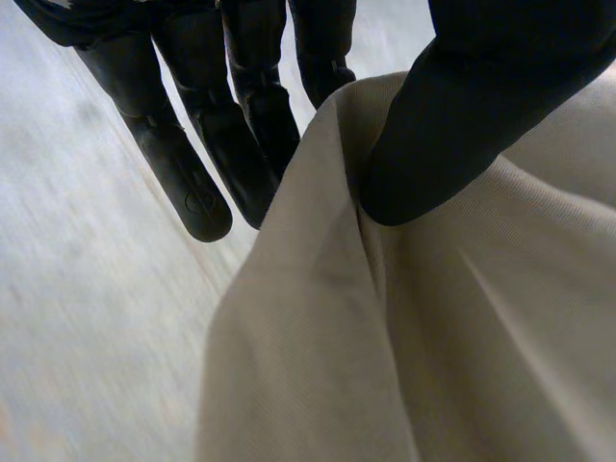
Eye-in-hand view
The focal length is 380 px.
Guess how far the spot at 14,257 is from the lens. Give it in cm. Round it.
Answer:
62
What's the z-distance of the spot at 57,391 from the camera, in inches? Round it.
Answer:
22
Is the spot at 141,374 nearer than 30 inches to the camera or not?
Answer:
yes
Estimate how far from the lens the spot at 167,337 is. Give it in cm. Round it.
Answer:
61
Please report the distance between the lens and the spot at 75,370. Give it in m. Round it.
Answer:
0.56
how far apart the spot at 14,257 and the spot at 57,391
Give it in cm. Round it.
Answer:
24
